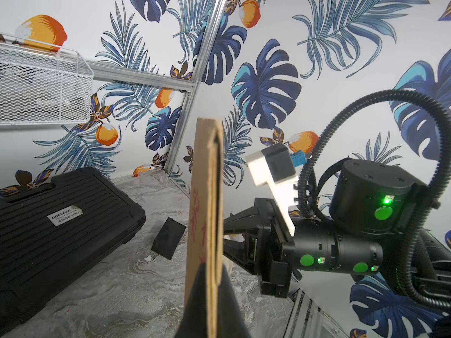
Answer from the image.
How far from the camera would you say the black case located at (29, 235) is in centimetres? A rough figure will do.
42
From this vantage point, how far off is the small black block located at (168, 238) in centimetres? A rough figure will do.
60
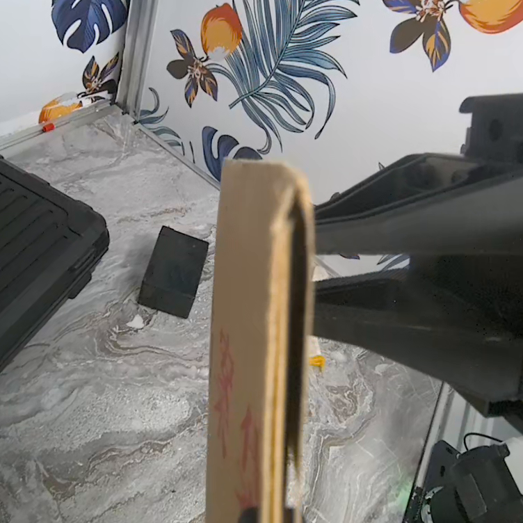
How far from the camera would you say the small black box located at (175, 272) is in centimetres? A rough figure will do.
62
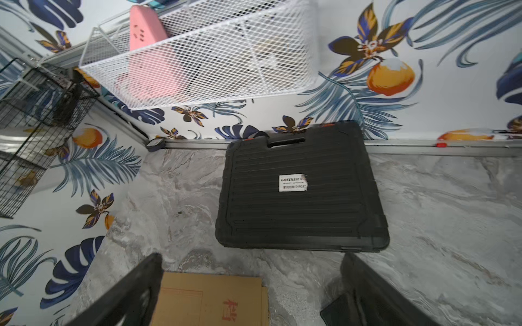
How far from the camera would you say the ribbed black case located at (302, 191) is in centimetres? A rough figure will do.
43
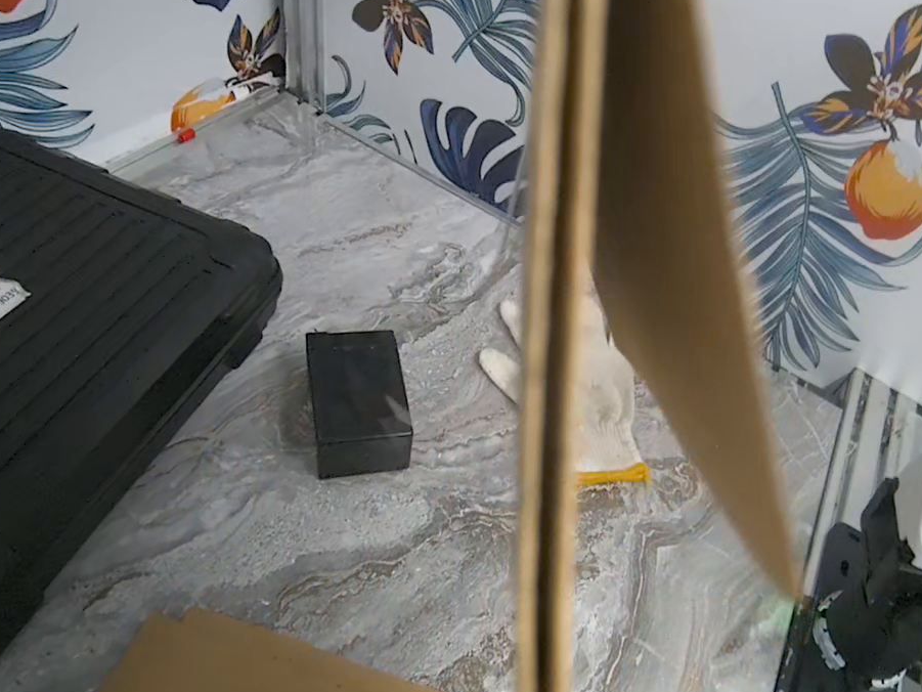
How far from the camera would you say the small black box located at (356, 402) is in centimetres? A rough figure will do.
51
